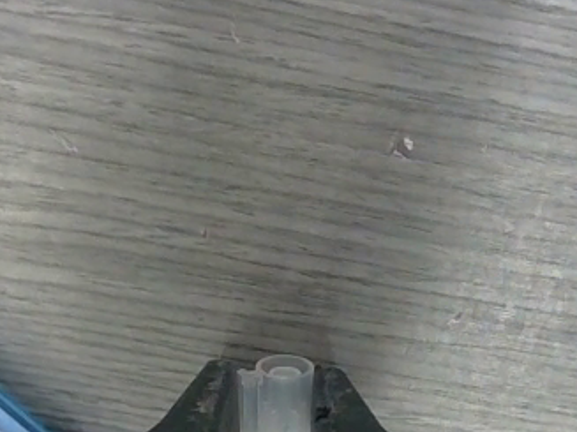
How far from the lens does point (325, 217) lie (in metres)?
0.142

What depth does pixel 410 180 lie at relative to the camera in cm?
14.0

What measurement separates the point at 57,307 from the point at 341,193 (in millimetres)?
59

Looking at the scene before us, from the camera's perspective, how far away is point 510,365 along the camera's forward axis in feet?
0.485

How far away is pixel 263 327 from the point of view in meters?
0.147

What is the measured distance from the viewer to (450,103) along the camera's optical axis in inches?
5.40

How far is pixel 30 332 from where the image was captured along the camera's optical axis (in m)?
0.147

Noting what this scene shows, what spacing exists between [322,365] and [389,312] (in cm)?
1.7

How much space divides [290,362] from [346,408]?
0.034 m

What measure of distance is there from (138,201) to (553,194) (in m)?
0.076

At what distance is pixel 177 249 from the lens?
0.143m

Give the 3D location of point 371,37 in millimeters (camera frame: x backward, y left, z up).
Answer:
(-135, -14, 30)

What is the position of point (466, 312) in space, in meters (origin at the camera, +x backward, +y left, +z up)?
(-0.146, -0.034, -0.019)

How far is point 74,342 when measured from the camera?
14.8 cm

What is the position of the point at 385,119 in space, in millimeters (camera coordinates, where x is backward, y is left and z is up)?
(-138, -17, 17)

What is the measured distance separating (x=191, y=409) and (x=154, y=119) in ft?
0.176

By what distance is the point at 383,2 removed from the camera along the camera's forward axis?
0.134 meters
